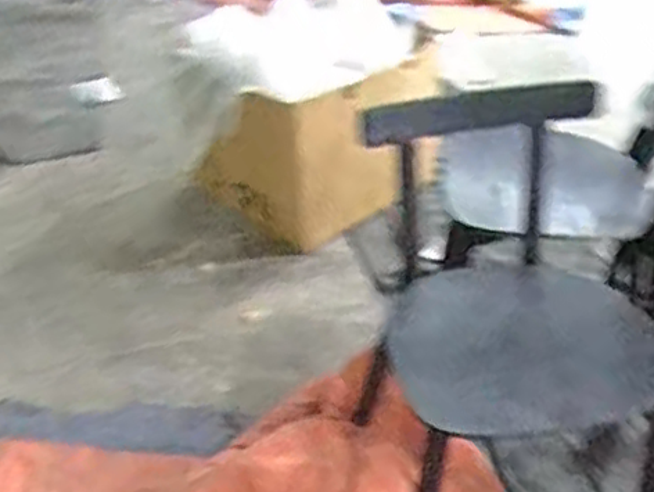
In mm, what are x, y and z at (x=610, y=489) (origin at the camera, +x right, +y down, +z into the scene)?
(546, 472, 1607)

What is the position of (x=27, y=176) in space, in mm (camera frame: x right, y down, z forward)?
(-1017, -235, 2765)

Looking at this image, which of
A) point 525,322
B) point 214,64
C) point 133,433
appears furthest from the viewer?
point 214,64

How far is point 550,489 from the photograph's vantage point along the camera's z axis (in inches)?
64.15

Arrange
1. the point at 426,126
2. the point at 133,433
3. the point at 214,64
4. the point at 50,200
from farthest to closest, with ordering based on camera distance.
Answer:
the point at 50,200 > the point at 214,64 > the point at 133,433 > the point at 426,126

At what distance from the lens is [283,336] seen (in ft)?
6.774

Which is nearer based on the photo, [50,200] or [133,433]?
[133,433]

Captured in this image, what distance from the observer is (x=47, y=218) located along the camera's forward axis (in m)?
2.491

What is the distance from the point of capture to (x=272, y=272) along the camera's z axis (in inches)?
87.14

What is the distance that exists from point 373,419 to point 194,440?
415 mm

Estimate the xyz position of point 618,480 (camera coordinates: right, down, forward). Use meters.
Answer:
(0.561, 0.452, 1.607)

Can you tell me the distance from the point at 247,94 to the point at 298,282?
1.680 ft

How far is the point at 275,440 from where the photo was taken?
5.387 feet

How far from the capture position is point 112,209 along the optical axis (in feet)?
8.287

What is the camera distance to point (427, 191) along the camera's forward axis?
7.121 ft

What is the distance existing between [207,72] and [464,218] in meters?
0.947

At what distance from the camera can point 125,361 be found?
1.953 metres

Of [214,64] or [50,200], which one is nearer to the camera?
[214,64]

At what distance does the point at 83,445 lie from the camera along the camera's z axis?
69.73 inches

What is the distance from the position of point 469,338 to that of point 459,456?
0.771 ft

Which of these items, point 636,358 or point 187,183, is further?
point 187,183

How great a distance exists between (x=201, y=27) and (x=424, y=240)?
0.823m

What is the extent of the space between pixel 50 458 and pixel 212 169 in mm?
1025
